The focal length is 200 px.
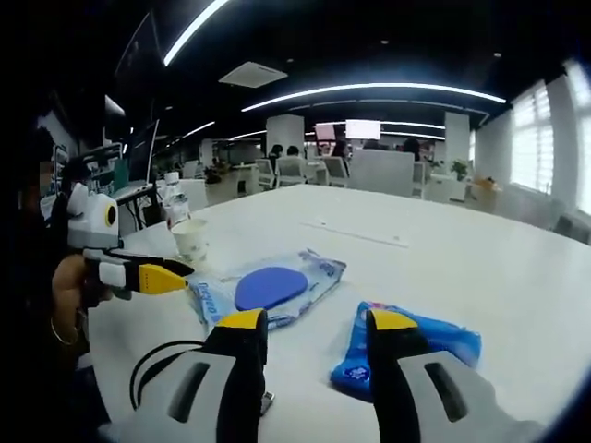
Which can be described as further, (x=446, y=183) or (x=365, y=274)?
(x=446, y=183)

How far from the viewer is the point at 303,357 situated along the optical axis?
16.8 cm

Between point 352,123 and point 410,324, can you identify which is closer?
point 410,324

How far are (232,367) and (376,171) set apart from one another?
1.412 metres

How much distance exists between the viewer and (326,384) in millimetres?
138

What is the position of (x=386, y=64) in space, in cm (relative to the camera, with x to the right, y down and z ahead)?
(126.2, -282.4, 238.5)

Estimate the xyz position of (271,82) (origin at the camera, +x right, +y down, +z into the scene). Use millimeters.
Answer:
(-901, -3039, 3291)

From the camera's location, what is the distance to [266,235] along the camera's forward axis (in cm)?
46.7

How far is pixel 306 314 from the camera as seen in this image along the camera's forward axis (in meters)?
0.230

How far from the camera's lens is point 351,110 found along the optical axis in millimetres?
4661

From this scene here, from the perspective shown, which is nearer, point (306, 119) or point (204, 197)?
point (204, 197)

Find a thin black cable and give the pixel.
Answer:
(137, 368)

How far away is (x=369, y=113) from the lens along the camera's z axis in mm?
4582

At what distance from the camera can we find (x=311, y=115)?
4971 millimetres

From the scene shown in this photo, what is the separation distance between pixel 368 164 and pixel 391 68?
288.6 centimetres

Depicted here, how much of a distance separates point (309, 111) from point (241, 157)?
7.639 feet

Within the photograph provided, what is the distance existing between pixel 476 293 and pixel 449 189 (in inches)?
116.06

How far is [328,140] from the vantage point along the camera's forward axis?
11.839ft
